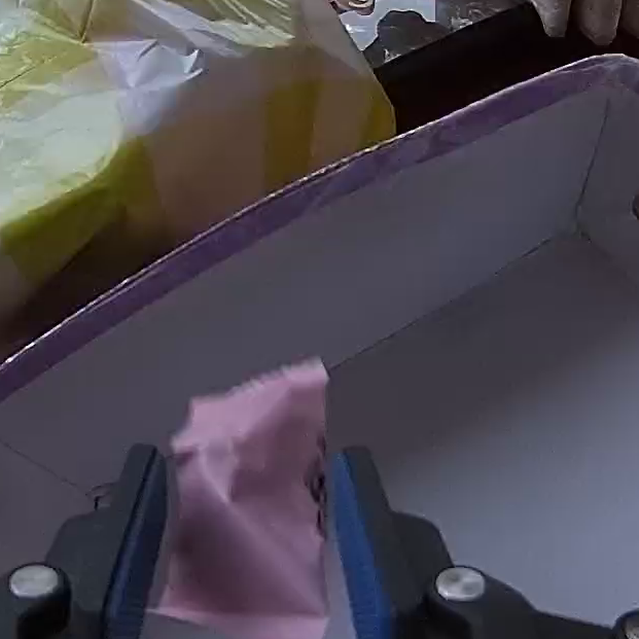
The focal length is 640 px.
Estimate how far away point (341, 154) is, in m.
0.294
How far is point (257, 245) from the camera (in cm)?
21.6
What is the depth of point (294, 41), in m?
0.248
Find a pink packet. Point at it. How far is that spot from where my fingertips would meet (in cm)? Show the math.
Where the fingertips would meet: at (257, 477), depth ≈ 12.9 cm
Pink packet: at (244, 542), depth ≈ 10.5 cm
Forward = object depth - fingertip depth = 10.5 - 12.9 = -2.4 cm
Right of the fingertips ≈ -0.3 cm
Down from the fingertips ≈ 0.5 cm
Total distance = sqrt(forward^2 + right^2 + down^2) = sqrt((-2.4)^2 + (-0.3)^2 + 0.5^2) = 2.5 cm
